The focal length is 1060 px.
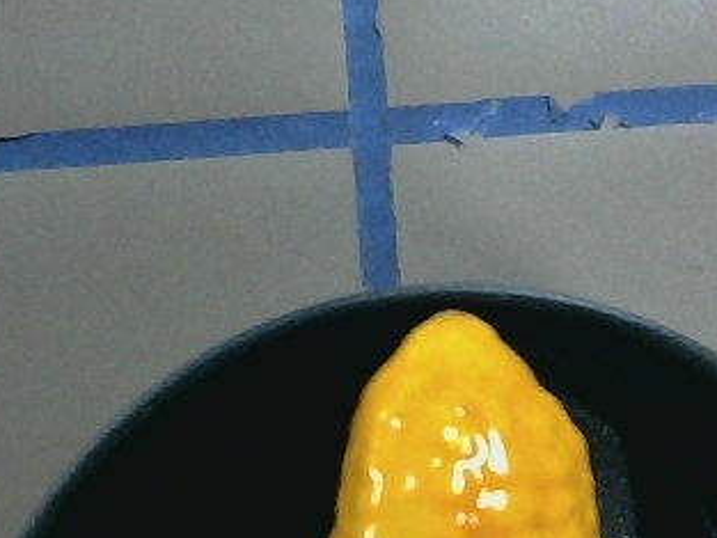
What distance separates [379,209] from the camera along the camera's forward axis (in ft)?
0.904

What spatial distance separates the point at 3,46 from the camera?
284 millimetres

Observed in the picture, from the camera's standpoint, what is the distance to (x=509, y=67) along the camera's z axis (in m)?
0.278

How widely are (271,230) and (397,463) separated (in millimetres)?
120

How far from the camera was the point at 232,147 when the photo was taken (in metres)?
0.279

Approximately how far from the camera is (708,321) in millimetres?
269

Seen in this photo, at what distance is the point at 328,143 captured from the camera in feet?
0.912

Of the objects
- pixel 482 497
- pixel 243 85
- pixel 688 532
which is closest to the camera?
pixel 482 497

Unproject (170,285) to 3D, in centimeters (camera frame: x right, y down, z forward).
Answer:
(-4.9, 0.4, 27.5)

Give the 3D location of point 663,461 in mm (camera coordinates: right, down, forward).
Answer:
(75, 48, 260)

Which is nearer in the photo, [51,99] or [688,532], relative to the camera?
[688,532]

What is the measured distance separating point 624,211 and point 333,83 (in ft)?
0.271

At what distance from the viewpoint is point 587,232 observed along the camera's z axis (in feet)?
0.894

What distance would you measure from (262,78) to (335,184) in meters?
0.034

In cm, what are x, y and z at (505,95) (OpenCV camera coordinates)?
(3.8, -4.5, 27.7)

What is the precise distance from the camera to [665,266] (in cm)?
27.1

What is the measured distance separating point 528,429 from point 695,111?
0.138 metres

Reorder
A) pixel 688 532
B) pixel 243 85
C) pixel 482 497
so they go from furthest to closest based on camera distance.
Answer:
pixel 243 85 → pixel 688 532 → pixel 482 497

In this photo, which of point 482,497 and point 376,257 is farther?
point 376,257

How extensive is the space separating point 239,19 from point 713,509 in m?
0.174

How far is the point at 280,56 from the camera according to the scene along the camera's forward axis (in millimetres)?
281

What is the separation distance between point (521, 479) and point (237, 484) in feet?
0.356
